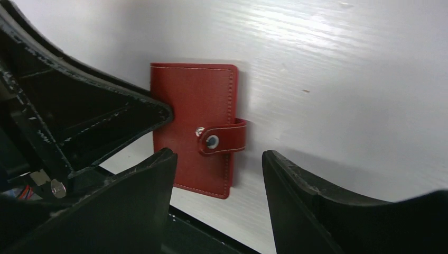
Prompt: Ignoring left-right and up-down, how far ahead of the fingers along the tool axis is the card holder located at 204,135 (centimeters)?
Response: 1.9

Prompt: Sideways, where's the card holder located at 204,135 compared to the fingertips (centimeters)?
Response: 1.0 to the left

